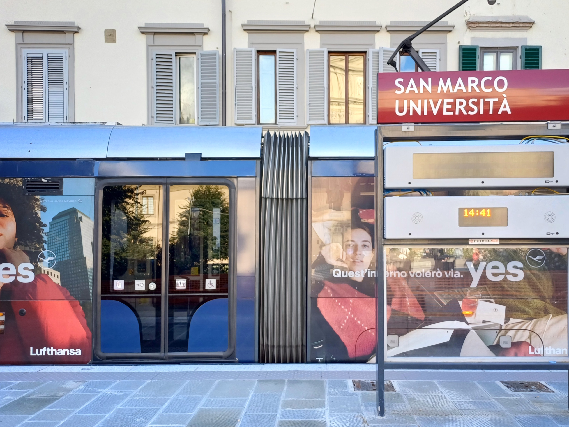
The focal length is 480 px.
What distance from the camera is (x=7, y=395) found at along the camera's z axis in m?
5.19

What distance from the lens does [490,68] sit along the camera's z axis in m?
11.1

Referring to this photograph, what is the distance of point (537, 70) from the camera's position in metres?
4.55

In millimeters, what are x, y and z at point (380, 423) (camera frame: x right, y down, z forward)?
(888, 1934, 4485)

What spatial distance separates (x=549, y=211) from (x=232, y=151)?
144 inches

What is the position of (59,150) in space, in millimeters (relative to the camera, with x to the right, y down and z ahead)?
(-2910, -812, 6231)

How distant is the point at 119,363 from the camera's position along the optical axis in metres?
6.16

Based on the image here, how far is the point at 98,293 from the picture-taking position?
6.12m

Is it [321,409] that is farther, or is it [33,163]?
[33,163]

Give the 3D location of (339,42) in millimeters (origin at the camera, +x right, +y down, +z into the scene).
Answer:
(1240, -3857, 10949)

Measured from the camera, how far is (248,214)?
6187 millimetres

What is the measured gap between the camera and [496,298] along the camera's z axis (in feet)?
17.3

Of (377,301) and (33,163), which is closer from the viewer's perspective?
(377,301)

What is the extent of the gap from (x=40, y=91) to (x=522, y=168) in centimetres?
1036

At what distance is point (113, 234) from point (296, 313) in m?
2.55

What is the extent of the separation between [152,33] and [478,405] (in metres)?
9.79

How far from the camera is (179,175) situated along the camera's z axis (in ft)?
20.2

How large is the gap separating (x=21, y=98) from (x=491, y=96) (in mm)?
10285

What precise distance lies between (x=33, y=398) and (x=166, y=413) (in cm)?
158

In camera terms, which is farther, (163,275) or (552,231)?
(163,275)

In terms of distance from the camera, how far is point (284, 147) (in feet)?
21.4
